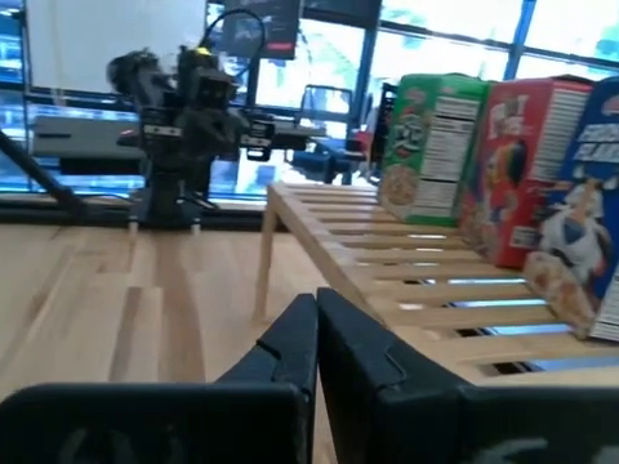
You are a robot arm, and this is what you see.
Input: What's the z-distance of the point at (151, 112) from the camera?
Output: 52 cm
Input: From where the camera is, is the point at (370, 400) the more distant one compared to the point at (565, 30)? Answer yes or no.
Output: No
Input: Which one is more distant from the lens: the point at (559, 39) or the point at (593, 203)?
Output: The point at (559, 39)
Input: Is the distance from the camera to the point at (312, 115) smaller than the distance from the camera to the point at (98, 40)? Answer yes or no.
Output: No
Input: Roughly how far is the point at (593, 203) from the point at (559, 39) in the actual scene?
Output: 456 cm
Input: The point at (151, 112) to the point at (98, 40), how far?
Output: 294 cm
